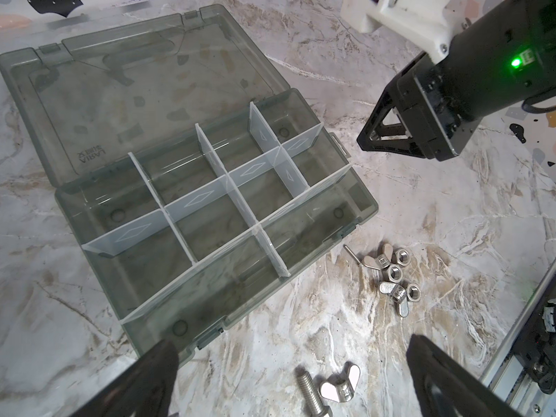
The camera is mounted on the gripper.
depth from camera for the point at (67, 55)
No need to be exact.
Looks like 34 cm.

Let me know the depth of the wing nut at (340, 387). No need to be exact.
Close to 26 cm.

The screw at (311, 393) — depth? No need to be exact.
Estimated at 25 cm.

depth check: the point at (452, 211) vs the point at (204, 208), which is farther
The point at (452, 211) is farther.

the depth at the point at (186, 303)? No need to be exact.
I'd say 27 cm.

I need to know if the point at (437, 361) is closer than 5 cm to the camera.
No

